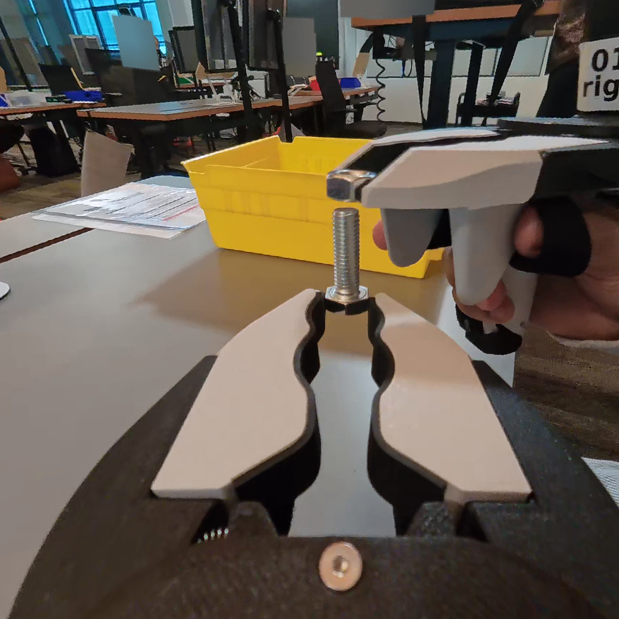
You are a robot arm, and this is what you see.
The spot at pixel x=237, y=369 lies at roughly 92 mm from the camera.
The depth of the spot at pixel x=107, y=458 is 73 mm.
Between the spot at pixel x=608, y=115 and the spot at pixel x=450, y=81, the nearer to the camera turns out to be the spot at pixel x=608, y=115.
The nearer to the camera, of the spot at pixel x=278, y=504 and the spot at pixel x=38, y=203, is the spot at pixel x=278, y=504.
